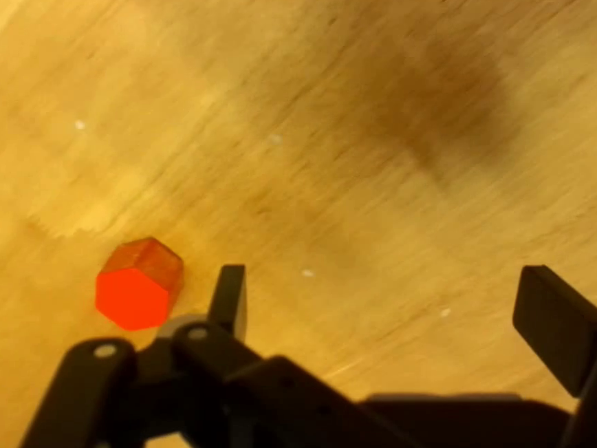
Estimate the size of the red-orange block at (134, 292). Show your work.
Real span ≈ 4.4 cm
Endpoints: (115, 322), (165, 246)
Span in pixels = √((165 - 115)² + (322 - 246)²) = 91 px
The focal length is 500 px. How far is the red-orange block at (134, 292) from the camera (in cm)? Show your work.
Distance = focal length × real span / span in pixels = 500 × 4.4 / 91 = 24.2 cm
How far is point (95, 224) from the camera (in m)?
0.255
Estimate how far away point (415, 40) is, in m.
0.205
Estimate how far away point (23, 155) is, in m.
0.239
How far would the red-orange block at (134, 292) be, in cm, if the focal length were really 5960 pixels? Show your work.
Distance = focal length × real span / span in pixels = 5960 × 4.4 / 91 = 288.2 cm
